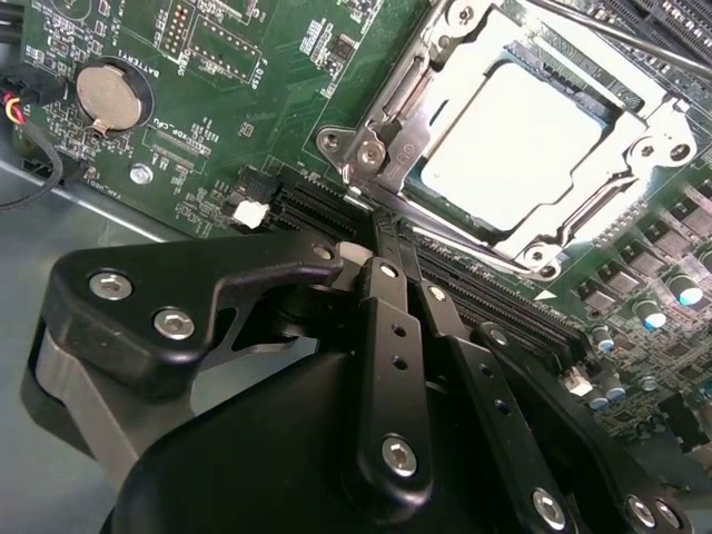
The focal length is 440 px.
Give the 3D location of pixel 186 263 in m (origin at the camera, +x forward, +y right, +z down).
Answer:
(0.083, -0.032, 0.000)

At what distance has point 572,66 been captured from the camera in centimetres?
12.0

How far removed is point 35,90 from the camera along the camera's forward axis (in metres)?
0.130

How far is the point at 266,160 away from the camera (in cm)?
15.0

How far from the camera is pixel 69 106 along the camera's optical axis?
0.144 meters

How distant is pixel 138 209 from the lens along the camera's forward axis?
6.54 inches

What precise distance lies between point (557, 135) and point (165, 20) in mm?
119

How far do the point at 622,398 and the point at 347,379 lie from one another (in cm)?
18.2

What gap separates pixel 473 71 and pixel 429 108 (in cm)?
1.5

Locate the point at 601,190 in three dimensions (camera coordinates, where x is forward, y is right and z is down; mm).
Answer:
(141, 80, -24)

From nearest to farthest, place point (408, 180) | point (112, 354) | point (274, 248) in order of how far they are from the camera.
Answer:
point (112, 354), point (274, 248), point (408, 180)

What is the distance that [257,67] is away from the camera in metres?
0.132

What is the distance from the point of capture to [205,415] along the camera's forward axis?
64 mm

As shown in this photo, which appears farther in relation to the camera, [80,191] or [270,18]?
[80,191]

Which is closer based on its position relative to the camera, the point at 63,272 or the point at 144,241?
the point at 63,272

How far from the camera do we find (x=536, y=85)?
12.0cm

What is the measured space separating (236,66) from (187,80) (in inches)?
0.66

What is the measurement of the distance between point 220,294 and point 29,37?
0.116 m

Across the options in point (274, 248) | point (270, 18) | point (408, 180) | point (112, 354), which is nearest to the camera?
point (112, 354)

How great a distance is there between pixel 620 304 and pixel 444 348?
4.40 inches

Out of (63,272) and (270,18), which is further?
(270,18)

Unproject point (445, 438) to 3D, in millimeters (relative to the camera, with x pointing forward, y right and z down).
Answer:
(79, 16, 31)

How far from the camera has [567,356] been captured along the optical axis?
181 mm
